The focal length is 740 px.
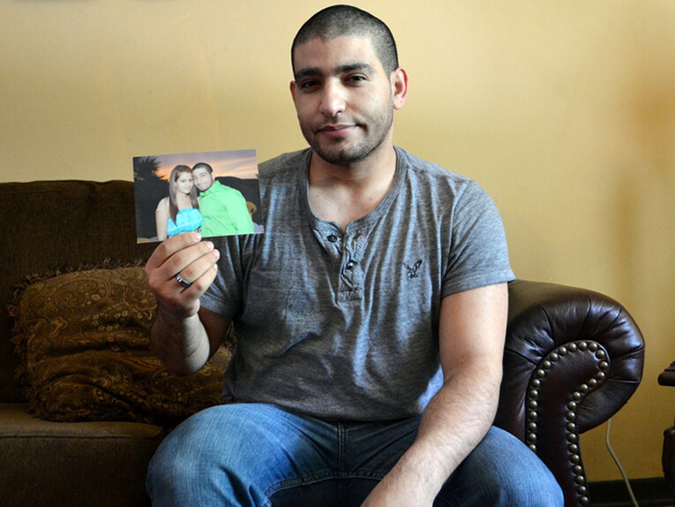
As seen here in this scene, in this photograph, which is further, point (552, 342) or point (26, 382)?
point (26, 382)

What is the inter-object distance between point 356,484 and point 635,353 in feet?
1.78

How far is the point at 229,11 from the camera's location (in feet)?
6.67

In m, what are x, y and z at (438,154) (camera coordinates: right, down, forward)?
(0.29, -0.28, 2.08)

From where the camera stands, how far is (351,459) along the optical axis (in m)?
1.23

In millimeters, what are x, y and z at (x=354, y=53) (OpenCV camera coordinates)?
(30, -362, 1340)

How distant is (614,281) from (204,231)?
4.45 feet

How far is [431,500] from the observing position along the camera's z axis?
104cm

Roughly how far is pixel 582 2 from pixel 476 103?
16.1 inches

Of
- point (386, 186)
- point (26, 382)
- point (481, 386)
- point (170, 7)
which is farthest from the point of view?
point (170, 7)

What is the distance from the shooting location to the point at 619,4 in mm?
2063

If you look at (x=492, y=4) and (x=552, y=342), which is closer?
(x=552, y=342)

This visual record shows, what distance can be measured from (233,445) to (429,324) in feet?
1.33

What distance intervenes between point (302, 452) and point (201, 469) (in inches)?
8.2

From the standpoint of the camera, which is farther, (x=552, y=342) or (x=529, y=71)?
(x=529, y=71)

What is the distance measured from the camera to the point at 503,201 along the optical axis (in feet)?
6.82

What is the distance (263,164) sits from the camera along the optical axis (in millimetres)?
1471

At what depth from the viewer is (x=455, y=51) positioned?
206cm

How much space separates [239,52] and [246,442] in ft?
4.10

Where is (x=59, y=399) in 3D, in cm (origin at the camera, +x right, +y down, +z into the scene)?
(-56, 29, 148)

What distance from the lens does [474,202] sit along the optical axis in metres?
1.35

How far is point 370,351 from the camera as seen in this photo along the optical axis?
4.18 ft

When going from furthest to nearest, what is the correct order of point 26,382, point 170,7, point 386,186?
point 170,7, point 26,382, point 386,186
